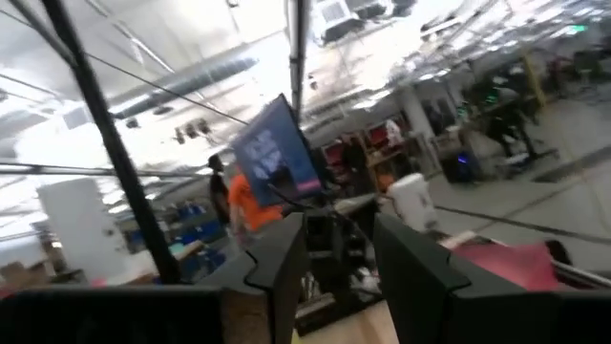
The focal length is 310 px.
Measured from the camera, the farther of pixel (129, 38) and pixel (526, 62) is pixel (526, 62).
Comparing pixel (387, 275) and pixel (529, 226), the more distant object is pixel (529, 226).
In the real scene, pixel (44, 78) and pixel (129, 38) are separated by 2.6 ft, point to point.
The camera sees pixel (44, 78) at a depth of 8.8 ft.
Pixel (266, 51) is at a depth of 11.4 ft.
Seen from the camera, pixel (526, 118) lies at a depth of 14.0 ft.
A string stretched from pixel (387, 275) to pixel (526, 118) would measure 17.1 ft.
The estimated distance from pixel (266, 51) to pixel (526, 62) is 12.0 ft.
